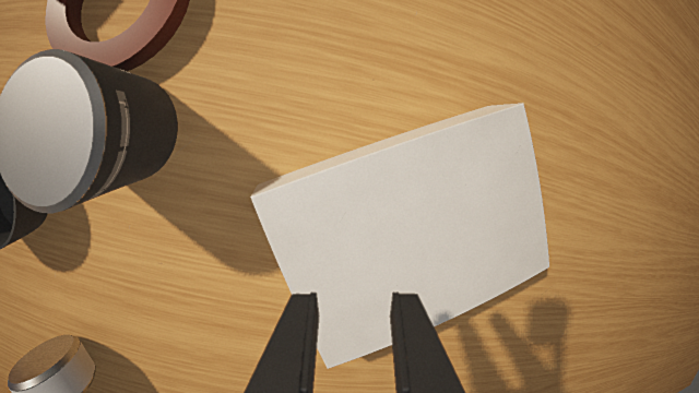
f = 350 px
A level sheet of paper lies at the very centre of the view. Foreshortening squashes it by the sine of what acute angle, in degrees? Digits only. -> 75
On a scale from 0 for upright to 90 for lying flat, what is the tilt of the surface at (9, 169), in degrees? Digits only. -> 90
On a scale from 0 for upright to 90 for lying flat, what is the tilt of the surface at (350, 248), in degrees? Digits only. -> 90
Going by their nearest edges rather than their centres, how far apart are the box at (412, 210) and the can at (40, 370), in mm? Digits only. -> 192
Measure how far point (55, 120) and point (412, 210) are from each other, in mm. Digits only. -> 195
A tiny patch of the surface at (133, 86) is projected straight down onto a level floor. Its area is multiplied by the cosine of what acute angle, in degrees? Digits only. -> 90
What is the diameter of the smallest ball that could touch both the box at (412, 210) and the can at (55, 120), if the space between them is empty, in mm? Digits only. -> 65
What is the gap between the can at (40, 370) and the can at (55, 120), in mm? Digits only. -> 142
